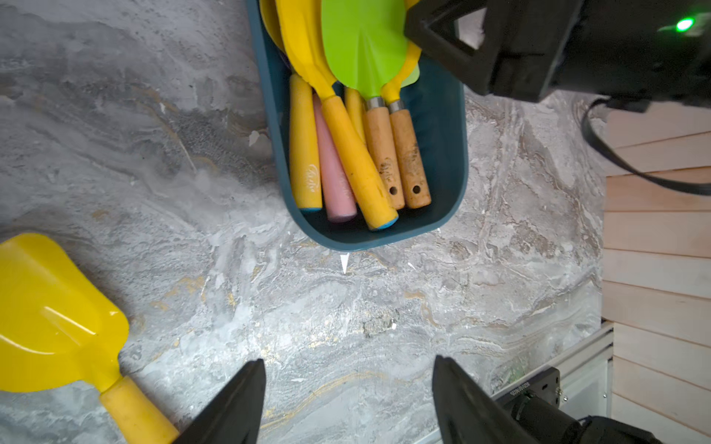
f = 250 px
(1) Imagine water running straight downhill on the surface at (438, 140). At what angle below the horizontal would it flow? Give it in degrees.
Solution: 84°
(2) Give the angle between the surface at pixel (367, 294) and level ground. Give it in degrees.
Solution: 0°
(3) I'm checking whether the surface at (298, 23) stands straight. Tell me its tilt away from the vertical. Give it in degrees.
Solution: 81°
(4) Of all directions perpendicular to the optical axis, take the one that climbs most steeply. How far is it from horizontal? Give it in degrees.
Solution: 27°
